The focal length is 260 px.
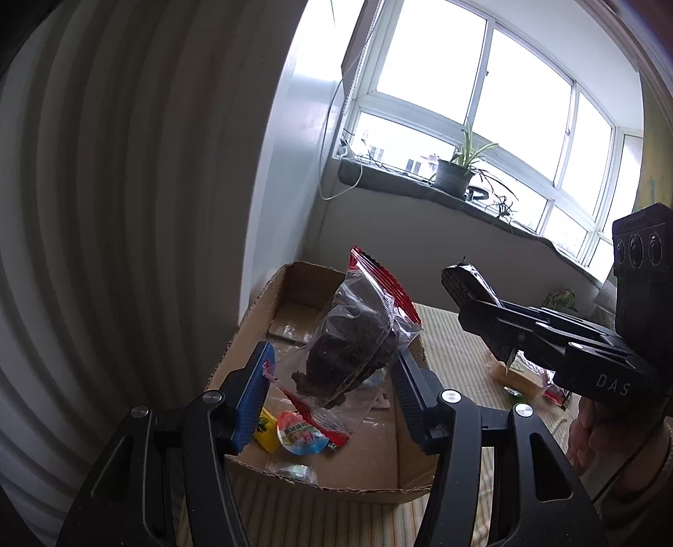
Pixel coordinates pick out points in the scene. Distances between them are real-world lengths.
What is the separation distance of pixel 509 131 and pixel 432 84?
617 millimetres

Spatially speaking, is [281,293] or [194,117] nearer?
[194,117]

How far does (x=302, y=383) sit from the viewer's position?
9.7cm

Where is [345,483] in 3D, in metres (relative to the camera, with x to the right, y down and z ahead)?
(0.011, 0.159, 0.157)

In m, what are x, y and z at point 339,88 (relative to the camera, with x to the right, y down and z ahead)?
(0.017, -0.418, 0.452)

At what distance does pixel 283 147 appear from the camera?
0.216 metres

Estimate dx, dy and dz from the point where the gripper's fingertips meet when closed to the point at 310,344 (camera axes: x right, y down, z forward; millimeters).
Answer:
(-8, -10, -33)

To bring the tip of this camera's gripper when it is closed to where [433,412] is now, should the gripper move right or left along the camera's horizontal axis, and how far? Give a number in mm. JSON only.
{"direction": "right", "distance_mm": 33}

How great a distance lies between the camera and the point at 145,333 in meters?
0.223

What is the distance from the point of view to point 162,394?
27.5cm

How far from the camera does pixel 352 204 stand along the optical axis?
782 millimetres

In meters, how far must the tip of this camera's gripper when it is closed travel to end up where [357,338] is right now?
0.036

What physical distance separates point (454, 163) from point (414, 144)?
715mm

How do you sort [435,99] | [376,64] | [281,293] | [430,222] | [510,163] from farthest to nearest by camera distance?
1. [510,163]
2. [435,99]
3. [376,64]
4. [430,222]
5. [281,293]

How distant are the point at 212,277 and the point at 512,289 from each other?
1.086 metres

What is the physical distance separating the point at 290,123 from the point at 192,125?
10.2 cm

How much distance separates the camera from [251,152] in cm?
13.9

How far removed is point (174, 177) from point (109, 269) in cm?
11.5

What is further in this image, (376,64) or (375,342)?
(376,64)

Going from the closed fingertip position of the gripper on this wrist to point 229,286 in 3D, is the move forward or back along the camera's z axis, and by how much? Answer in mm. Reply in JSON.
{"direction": "forward", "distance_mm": 54}

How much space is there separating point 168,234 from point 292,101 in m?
0.150

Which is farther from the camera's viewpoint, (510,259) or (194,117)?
(510,259)

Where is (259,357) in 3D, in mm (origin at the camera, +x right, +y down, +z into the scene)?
(-29, 31, 100)

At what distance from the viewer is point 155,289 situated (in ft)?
0.638

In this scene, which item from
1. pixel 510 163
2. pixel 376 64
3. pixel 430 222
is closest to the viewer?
pixel 430 222

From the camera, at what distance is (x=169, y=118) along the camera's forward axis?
127 mm

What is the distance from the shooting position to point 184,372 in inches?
9.69
